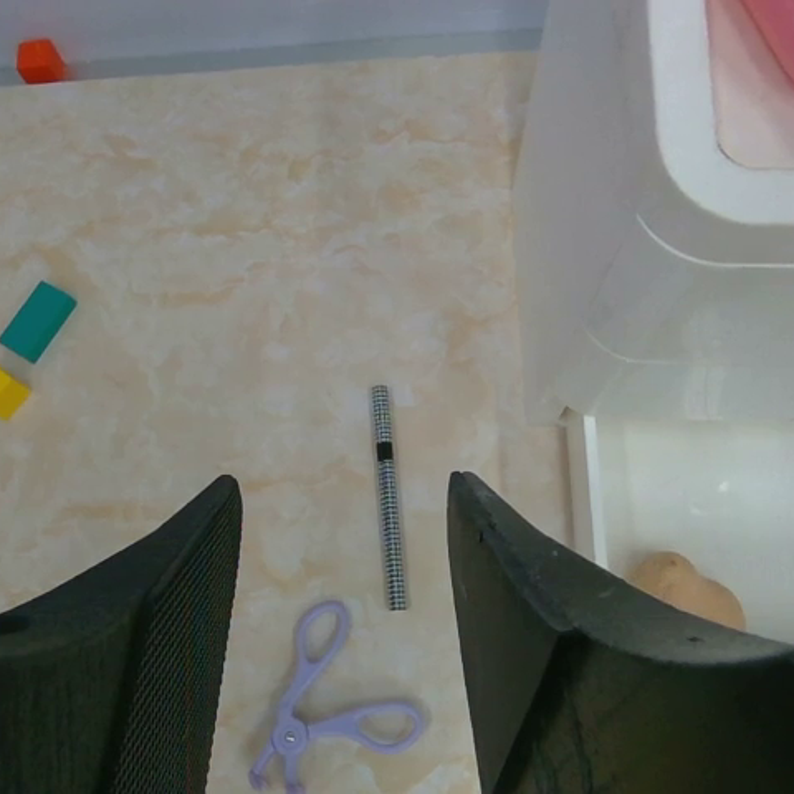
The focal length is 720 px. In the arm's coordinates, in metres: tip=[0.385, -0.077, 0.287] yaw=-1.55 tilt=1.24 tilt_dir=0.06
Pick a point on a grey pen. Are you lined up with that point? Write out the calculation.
Grey pen: pixel (387, 492)
Going straight down, the gripper lands at: (391, 602)
Error right in the picture ≈ -0.001 m
Error up in the picture ≈ 0.062 m
Picture right, in the arm's axes = (cos(yaw), sin(yaw)) = (cos(-1.55), sin(-1.55)) = (0.021, -1.000)
Picture up, in the arm's axes = (-sin(yaw), cos(yaw)) = (1.000, 0.021)
Move = error right · picture right + error up · picture up = -0.001 · (0.021, -1.000) + 0.062 · (1.000, 0.021) = (0.062, 0.002) m
New position = tip + move = (0.385, -0.077) + (0.062, 0.002) = (0.447, -0.075) m
Length of the move = √(0.062² + 0.002²) = 0.062 m
Lined up (within 0.02 m)? 0.062 ≥ 0.02, so no
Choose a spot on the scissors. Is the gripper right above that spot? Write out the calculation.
Scissors: pixel (290, 736)
Going straight down, the gripper lands at: (391, 602)
Error right in the picture ≈ -0.053 m
Error up in the picture ≈ -0.068 m
Picture right, in the arm's axes = (cos(yaw), sin(yaw)) = (cos(-1.55), sin(-1.55)) = (0.021, -1.000)
Picture up, in the arm's axes = (-sin(yaw), cos(yaw)) = (1.000, 0.021)
Move = error right · picture right + error up · picture up = -0.053 · (0.021, -1.000) + (-0.068) · (1.000, 0.021) = (-0.069, 0.052) m
New position = tip + move = (0.385, -0.077) + (-0.069, 0.052) = (0.316, -0.025) m
Length of the move = √((-0.069)² + 0.052²) = 0.086 m
Lined up (within 0.02 m)? 0.086 ≥ 0.02, so no
